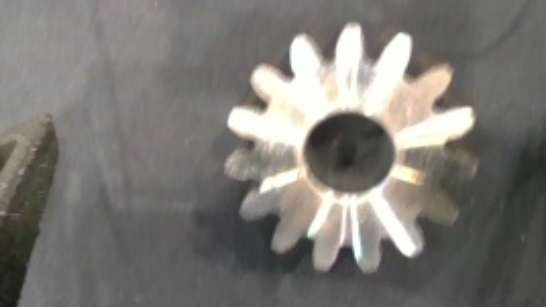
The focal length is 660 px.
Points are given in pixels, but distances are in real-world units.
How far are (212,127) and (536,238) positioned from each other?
0.230 feet

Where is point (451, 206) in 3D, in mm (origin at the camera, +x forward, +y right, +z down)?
(117, 31, 9)

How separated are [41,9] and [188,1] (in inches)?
1.22

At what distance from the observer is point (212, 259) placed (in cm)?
14.4

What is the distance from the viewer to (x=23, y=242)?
0.105 metres

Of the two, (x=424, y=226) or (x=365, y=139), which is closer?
(x=365, y=139)

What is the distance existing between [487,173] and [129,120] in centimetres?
7.4

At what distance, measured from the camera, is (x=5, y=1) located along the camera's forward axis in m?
0.135

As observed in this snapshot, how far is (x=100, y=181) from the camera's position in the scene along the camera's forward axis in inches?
5.60

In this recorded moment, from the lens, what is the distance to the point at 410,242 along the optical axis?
11.6cm

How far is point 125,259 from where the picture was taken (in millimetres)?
146

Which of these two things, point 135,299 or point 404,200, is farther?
point 135,299

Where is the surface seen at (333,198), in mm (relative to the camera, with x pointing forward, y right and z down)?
(115, 10, 8)

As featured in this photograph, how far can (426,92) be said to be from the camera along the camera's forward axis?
0.379 feet

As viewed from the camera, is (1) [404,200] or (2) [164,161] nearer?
(1) [404,200]

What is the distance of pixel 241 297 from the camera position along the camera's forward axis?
5.73 inches

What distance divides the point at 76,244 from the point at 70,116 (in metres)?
0.029

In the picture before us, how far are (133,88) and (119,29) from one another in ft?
0.040

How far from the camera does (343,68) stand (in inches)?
4.54

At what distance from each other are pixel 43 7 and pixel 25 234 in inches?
2.06

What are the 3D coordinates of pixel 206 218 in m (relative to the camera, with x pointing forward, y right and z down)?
(0.142, -0.014, 0.014)
